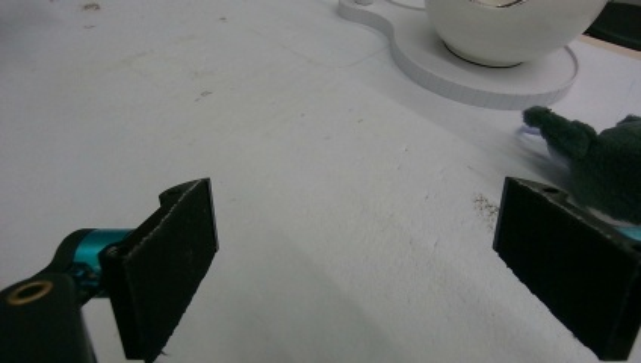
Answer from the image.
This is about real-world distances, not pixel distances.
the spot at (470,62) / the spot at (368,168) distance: 15.8 centimeters
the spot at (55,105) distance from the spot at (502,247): 30.9 centimeters
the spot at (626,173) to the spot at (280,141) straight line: 19.7 centimeters
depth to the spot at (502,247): 9.5 centimeters
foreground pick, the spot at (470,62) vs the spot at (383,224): The spot at (383,224)
